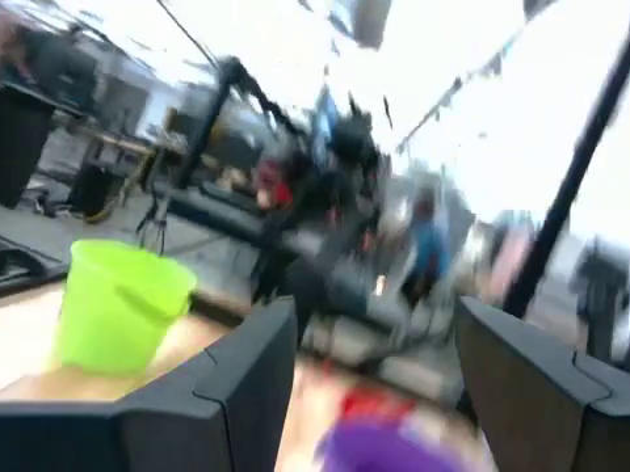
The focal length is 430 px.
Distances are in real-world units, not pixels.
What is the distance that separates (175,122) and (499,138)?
3.387 meters

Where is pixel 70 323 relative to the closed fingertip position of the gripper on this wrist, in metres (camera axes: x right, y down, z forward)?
(-0.281, 0.075, 0.364)

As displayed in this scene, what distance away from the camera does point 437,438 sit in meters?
0.657

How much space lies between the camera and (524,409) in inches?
2.81

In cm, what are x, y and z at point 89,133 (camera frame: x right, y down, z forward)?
(-234.5, -107.7, 456.1)

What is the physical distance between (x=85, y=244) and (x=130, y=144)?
15.117 feet

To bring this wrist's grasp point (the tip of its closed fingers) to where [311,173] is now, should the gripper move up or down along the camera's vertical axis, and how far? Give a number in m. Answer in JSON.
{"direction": "up", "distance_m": 0.107}

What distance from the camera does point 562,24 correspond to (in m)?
2.599

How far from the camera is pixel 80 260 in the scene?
1.516 feet

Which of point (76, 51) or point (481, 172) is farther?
point (76, 51)

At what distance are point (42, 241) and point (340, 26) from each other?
109.31 inches

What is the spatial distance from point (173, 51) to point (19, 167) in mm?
1843

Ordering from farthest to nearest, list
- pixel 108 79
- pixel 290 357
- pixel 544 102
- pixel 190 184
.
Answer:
pixel 108 79, pixel 544 102, pixel 190 184, pixel 290 357

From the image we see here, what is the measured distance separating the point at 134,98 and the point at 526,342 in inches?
203.43

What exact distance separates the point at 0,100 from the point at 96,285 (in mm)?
4252

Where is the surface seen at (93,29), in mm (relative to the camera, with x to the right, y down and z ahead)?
(-2239, -2100, 4427)

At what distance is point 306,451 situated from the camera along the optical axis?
489mm

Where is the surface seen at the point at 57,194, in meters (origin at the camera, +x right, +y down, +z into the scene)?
(-2.502, -0.402, 4.254)

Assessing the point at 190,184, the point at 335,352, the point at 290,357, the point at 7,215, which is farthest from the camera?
the point at 7,215

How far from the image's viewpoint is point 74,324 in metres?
0.470

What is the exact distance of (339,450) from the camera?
1.105 feet

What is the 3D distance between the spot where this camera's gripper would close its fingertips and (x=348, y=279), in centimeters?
111.0

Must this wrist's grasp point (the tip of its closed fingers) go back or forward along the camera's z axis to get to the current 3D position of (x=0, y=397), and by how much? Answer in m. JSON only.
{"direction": "forward", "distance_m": 0.281}

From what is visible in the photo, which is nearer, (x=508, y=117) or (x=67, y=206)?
(x=508, y=117)

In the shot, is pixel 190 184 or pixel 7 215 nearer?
pixel 190 184

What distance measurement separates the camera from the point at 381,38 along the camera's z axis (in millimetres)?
3164

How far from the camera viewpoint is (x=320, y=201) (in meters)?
0.570
